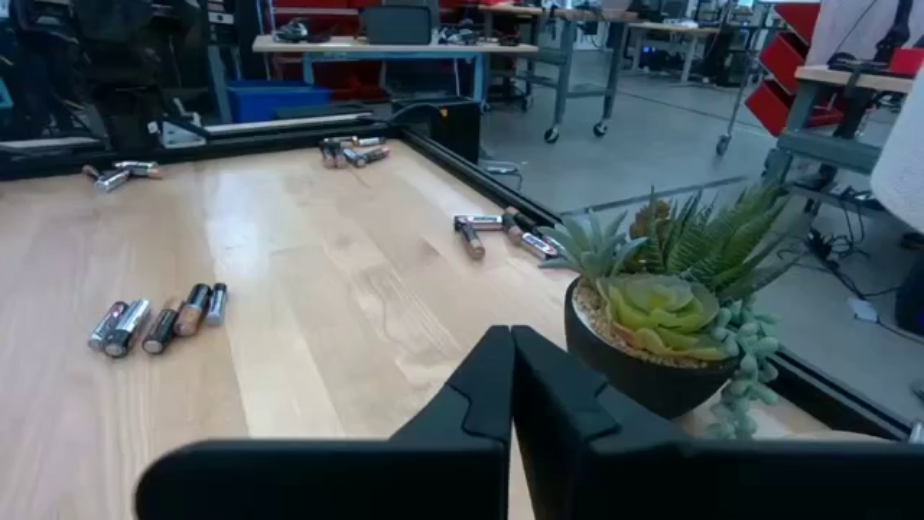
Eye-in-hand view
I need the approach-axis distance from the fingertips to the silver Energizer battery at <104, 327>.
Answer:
0.183 metres
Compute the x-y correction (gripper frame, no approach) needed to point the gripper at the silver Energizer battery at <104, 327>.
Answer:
left: 0.256 metres / down: 0.096 metres
